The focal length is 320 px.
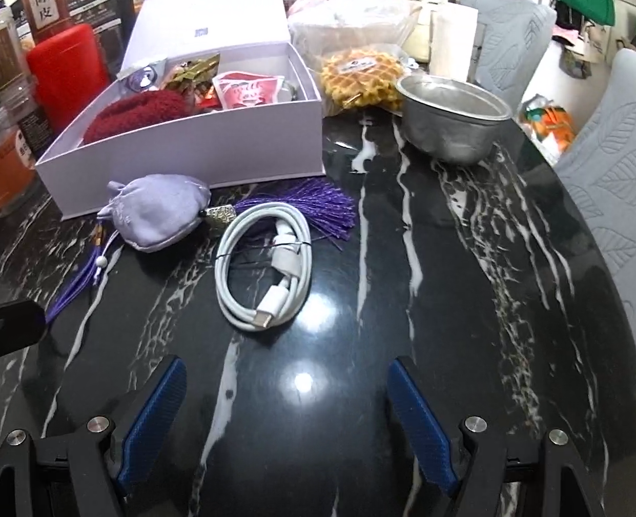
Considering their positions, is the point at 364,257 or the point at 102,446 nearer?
the point at 102,446

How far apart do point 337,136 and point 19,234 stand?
31.1 centimetres

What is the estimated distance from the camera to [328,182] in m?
0.21

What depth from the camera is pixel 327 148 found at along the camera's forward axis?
247 millimetres

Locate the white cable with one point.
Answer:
[266, 266]

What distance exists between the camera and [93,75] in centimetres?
27.1

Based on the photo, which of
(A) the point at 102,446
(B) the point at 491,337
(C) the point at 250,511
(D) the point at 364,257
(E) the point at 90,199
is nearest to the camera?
(A) the point at 102,446

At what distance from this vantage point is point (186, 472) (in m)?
0.10

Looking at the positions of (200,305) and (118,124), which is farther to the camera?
(118,124)

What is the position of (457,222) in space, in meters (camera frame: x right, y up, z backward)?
(0.092, 0.024, -0.193)

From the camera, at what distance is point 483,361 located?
132 mm

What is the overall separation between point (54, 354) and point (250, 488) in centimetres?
13.3

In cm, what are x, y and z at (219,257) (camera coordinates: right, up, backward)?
(-5.1, 0.1, -15.8)

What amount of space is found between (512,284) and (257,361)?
0.487 ft

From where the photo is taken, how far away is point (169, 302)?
0.15 m

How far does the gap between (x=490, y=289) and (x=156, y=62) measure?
39.7 centimetres

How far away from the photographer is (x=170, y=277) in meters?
0.16

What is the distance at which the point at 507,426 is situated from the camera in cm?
11.1
